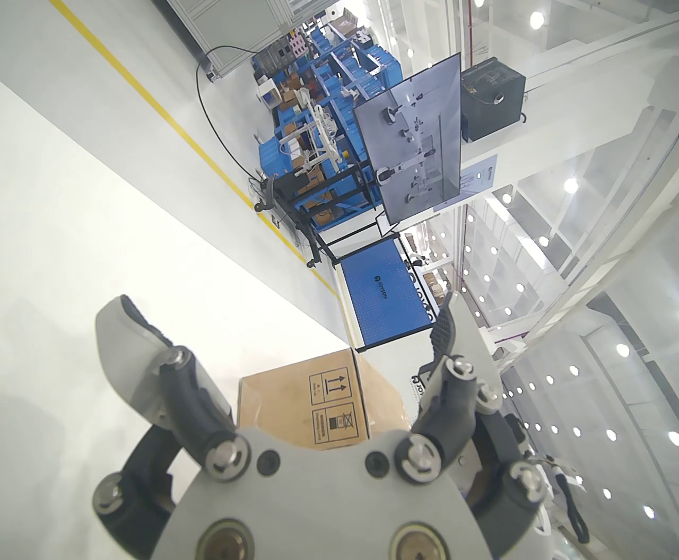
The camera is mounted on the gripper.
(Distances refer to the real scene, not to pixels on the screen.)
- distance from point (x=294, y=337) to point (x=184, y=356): 47.3 cm.
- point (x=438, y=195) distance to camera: 264.9 cm.
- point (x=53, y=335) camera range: 16.3 cm.
